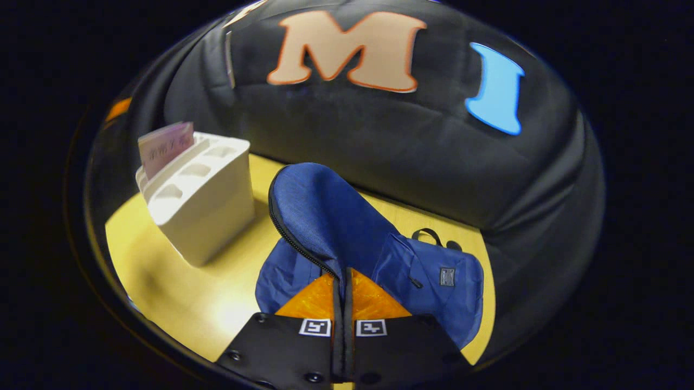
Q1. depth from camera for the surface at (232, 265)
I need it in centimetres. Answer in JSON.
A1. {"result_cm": 26.0}

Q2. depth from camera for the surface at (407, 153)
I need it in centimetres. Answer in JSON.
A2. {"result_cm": 39.3}

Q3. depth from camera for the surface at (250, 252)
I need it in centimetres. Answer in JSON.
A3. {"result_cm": 29.6}

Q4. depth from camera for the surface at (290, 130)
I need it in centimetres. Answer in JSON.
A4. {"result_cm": 44.6}

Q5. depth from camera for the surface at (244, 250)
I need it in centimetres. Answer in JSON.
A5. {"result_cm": 29.6}

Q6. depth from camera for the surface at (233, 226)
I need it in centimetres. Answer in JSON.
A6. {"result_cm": 31.5}

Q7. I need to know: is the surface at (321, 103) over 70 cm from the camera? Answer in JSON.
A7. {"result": false}

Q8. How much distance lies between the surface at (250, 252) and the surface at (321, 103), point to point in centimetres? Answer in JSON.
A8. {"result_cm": 41.5}

